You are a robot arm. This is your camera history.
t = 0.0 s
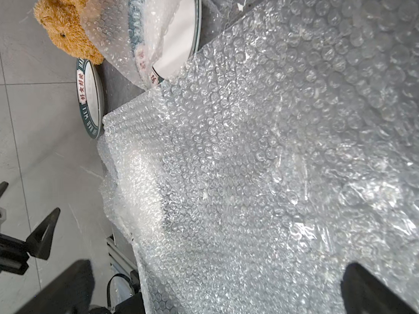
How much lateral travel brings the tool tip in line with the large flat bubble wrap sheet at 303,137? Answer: right 2.4 in
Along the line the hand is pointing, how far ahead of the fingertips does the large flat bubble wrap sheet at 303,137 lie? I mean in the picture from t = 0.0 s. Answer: 4.4 in
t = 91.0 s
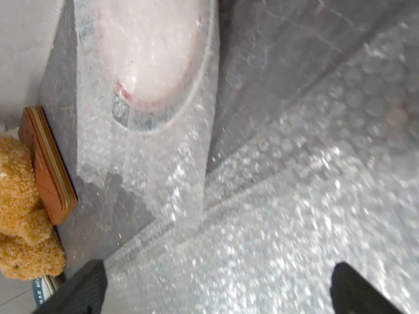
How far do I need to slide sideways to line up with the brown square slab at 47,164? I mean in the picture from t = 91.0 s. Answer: left 11.7 in
